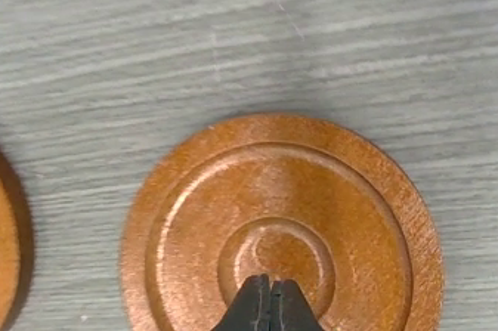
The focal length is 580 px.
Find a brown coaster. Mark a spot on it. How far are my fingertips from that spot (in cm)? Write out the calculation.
Where the fingertips would meet: pixel (270, 289), depth ≈ 14.9 cm
Brown coaster: pixel (288, 197), depth ≈ 18.9 cm
Ahead = object depth - fingertip depth = 18.9 - 14.9 = 4.0 cm
Right of the fingertips ≈ 0.5 cm
Down from the fingertips ≈ -2.5 cm
Straight-line distance = sqrt(ahead^2 + right^2 + down^2) = sqrt(4.0^2 + 0.5^2 + (-2.5)^2) = 4.7 cm
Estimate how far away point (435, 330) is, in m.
0.186
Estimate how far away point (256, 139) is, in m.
0.186
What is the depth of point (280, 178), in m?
0.188
